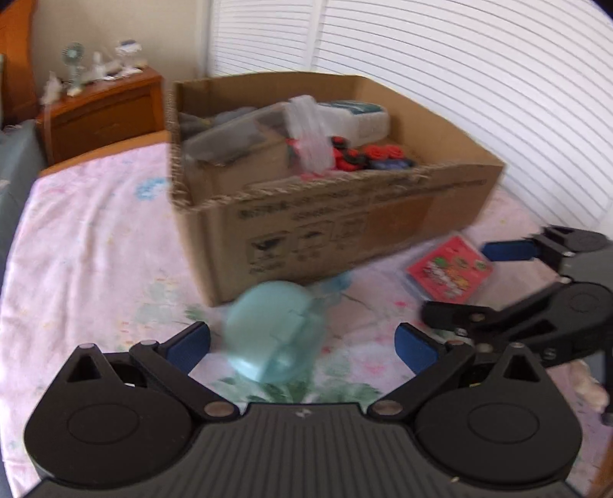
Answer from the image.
Operator: Can you estimate how wide the pale turquoise earbud case actually is (centimetres)? Round it.
Robot: 5 centimetres
Operator: What's the 3D distance the pale turquoise earbud case at column 275, row 325 to the cardboard box at column 311, row 230?
(a) 3 centimetres
(b) 5 centimetres
Robot: (b) 5 centimetres
Operator: Checking: how far is the pale turquoise earbud case from my camera right now?
(a) 51 centimetres
(b) 33 centimetres
(c) 21 centimetres
(d) 14 centimetres
Robot: (d) 14 centimetres
Operator: Camera-to-cardboard box at column 311, row 230 range?
(a) 15 centimetres
(b) 138 centimetres
(c) 31 centimetres
(d) 65 centimetres
Robot: (a) 15 centimetres
